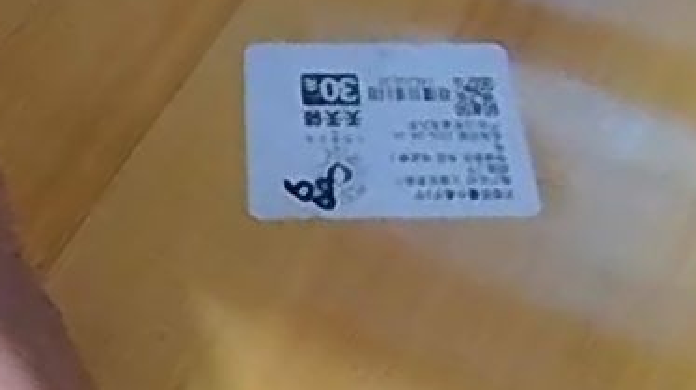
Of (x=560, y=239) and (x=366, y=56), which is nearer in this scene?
(x=366, y=56)

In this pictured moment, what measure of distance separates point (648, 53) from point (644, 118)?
0.034 meters

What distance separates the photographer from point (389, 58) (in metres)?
0.258

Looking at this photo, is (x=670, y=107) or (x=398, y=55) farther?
(x=670, y=107)

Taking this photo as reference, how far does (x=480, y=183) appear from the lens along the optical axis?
23.8 cm

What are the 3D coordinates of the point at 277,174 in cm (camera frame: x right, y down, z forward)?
(-1.5, -0.4, 23.3)

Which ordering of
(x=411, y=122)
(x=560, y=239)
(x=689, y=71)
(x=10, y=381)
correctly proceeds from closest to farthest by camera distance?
(x=10, y=381)
(x=411, y=122)
(x=689, y=71)
(x=560, y=239)

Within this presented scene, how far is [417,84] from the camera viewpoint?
0.832ft

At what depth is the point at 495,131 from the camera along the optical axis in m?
0.246

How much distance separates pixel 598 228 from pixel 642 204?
0.031 metres

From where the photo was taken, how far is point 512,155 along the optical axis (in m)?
0.243

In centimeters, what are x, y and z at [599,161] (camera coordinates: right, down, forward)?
(11.3, -1.5, 51.0)

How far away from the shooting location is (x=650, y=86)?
18.67 inches

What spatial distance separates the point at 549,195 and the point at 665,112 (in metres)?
0.075

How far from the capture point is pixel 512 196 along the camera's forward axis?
0.773 feet

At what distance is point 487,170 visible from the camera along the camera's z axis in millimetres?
239

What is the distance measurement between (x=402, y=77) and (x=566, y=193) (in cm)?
28.8

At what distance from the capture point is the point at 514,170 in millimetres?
239

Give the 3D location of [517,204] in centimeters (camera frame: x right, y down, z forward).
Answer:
(3.5, 0.2, 23.6)

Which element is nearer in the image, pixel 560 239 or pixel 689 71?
pixel 689 71

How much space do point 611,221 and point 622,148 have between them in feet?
0.138

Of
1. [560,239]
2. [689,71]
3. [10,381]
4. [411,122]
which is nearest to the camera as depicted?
[10,381]
